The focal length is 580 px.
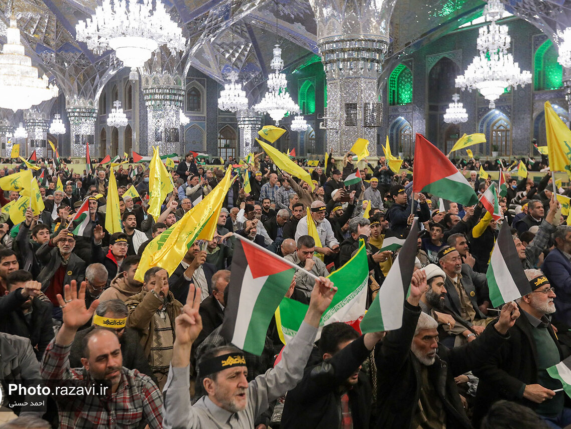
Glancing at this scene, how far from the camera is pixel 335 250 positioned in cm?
630

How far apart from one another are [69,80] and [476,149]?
1888 centimetres

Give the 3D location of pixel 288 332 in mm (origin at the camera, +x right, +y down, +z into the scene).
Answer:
(18, 700, 3446)

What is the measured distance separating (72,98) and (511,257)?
2766cm

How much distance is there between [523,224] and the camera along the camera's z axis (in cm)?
730

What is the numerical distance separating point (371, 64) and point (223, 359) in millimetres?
12303

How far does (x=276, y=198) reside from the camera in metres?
10.0

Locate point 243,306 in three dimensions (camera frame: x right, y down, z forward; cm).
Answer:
(-20, 44, 275)

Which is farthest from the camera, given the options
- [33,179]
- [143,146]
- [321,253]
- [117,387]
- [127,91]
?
[127,91]

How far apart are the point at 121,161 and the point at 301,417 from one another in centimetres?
1534

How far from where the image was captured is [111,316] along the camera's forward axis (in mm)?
3076

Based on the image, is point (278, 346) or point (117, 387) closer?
point (117, 387)

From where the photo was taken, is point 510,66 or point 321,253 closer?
point 321,253

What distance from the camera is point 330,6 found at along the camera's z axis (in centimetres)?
1368

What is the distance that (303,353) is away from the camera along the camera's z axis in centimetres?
259

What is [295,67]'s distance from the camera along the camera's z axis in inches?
1101

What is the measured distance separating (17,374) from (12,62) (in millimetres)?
12438

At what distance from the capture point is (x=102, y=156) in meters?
34.9

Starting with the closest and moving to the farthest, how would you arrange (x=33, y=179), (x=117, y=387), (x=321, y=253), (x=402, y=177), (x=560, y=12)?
1. (x=117, y=387)
2. (x=321, y=253)
3. (x=33, y=179)
4. (x=402, y=177)
5. (x=560, y=12)

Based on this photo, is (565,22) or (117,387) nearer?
(117,387)

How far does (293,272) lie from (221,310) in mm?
1174

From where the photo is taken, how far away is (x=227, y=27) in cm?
2290

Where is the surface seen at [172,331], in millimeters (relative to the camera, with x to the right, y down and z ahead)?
(-708, 730, 3615)
